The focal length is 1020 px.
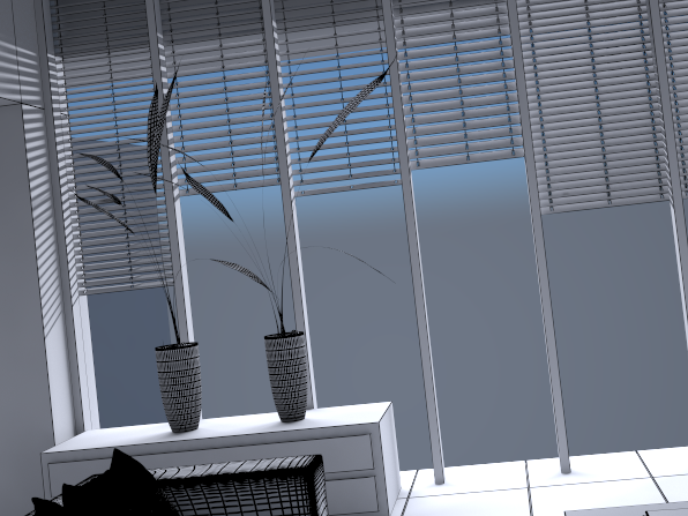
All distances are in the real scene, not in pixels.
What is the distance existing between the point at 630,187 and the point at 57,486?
10.7 feet

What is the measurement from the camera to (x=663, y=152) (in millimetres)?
5266

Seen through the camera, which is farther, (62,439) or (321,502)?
(62,439)

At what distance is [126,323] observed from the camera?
55.8ft

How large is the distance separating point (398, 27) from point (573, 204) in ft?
4.40

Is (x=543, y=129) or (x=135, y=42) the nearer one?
(x=543, y=129)

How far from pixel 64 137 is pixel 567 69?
113 inches

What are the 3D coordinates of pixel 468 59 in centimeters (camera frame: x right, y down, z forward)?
(67, -107, 541)

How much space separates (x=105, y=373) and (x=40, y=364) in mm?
11166

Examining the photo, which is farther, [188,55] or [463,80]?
[188,55]

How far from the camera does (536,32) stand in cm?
534

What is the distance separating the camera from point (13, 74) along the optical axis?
17.5 feet

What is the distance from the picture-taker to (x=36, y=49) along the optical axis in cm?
562

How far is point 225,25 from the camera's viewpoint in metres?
5.60

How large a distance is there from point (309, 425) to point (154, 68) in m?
2.12

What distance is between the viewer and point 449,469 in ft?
18.6

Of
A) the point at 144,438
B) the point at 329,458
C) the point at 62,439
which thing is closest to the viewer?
the point at 329,458

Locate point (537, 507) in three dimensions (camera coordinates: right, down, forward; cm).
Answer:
(89, 114, 470)

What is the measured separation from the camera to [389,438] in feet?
16.9

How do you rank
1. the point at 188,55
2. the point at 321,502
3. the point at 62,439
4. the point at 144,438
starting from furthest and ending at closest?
the point at 188,55 → the point at 62,439 → the point at 144,438 → the point at 321,502

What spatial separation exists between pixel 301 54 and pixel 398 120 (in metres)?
1.48

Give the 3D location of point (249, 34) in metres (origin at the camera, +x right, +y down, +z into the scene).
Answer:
(-0.52, -1.24, 5.58)

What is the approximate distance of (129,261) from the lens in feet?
18.8
